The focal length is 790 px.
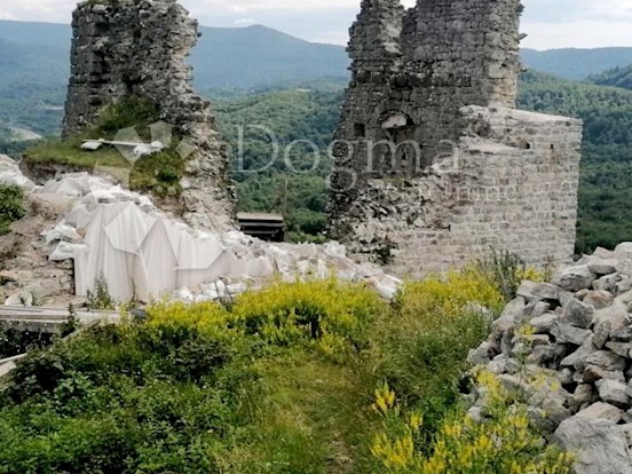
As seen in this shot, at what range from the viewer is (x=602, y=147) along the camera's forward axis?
213 feet

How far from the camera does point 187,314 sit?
27.0ft

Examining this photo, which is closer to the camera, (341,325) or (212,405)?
(212,405)

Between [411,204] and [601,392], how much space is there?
6.76m

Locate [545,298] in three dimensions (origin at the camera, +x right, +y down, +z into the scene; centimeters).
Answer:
(197, 52, 685)

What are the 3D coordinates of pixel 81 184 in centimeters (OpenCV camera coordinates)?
(-349, -78, 1168)

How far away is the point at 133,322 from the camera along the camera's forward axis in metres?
8.28

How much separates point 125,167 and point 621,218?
3226 cm

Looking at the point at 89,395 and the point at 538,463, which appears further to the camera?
the point at 89,395

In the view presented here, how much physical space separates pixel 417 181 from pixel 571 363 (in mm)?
6446

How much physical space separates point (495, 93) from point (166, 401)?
9.42 metres

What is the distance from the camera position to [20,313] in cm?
868

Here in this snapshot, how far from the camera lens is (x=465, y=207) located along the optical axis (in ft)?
39.4

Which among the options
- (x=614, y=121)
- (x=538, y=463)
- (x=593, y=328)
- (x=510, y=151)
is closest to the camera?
(x=538, y=463)

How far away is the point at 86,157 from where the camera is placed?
1387 centimetres

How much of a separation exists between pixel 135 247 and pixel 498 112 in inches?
245

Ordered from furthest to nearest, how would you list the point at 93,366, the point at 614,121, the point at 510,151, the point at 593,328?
the point at 614,121 > the point at 510,151 > the point at 93,366 > the point at 593,328

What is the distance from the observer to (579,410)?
5.49 meters

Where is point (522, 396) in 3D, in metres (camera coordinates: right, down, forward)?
(1.46, 1.12, 5.69)

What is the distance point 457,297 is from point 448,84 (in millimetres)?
6814

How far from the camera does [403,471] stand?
523 centimetres

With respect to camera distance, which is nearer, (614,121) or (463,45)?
(463,45)

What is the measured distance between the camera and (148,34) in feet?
48.6
